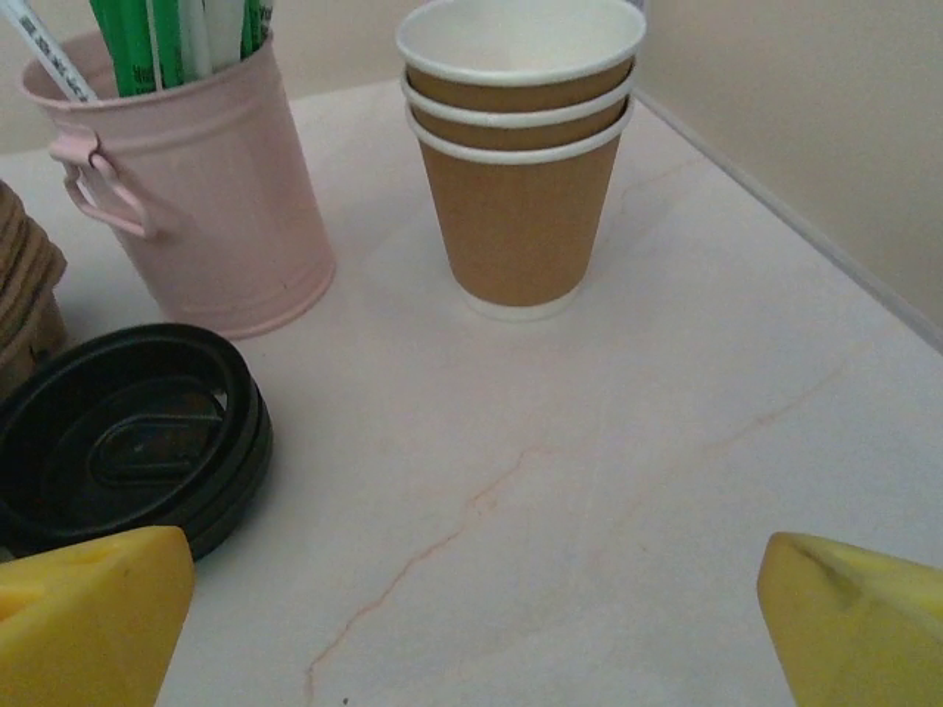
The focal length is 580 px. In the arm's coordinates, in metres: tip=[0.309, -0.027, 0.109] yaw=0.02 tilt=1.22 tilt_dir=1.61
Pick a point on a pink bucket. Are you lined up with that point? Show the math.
Pink bucket: pixel (192, 177)
Spot straight below the gripper: (495, 704)
Error right in the picture ≈ -0.108 m
Error up in the picture ≈ 0.155 m
Picture right, in the arm's axes = (cos(yaw), sin(yaw)) = (cos(0.02), sin(0.02)) = (1.000, 0.020)
Picture up, in the arm's axes = (-sin(yaw), cos(yaw)) = (-0.020, 1.000)
Move = error right * picture right + error up * picture up = -0.108 * (1.000, 0.020) + 0.155 * (-0.020, 1.000) = (-0.111, 0.153) m
Target = tip + move = (0.309, -0.027) + (-0.111, 0.153) = (0.198, 0.126) m
Length of the move = sqrt((-0.111)^2 + 0.153^2) = 0.189 m
Lined up (within 0.02 m)? 0.189 >= 0.02, so no
